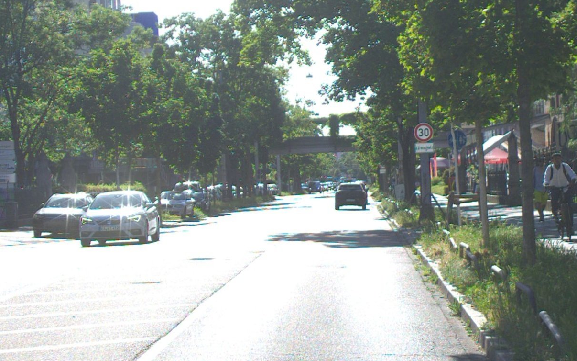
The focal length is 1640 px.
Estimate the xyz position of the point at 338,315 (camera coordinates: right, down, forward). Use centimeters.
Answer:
(56, 152, 1854)

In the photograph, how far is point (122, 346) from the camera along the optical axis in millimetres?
15380

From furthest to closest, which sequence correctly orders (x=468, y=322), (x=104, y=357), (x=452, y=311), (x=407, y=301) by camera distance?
(x=407, y=301), (x=452, y=311), (x=468, y=322), (x=104, y=357)

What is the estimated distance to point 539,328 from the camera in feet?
45.5

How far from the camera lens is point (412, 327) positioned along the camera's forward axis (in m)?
17.1

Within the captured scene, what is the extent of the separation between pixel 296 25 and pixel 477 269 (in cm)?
3352

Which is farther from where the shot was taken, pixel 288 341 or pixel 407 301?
pixel 407 301

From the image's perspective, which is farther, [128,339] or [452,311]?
[452,311]

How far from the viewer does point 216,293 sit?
22.2 meters

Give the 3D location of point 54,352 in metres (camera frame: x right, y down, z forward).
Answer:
(-2.14, 1.56, 14.95)

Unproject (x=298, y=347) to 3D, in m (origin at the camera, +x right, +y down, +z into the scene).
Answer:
(0.09, 1.55, 15.28)

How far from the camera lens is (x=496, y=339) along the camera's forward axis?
49.8 ft

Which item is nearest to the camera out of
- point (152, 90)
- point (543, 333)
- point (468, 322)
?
point (543, 333)

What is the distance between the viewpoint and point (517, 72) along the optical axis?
19.3 m

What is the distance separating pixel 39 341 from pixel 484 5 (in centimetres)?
668

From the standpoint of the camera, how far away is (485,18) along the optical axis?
20619 mm

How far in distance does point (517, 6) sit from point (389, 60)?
30992 millimetres

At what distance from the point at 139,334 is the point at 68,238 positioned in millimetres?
36595

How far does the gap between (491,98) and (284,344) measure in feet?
34.8

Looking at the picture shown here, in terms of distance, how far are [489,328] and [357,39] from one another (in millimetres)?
40698

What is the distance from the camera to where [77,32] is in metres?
79.0

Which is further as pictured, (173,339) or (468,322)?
(468,322)

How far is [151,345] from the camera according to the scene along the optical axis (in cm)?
1542
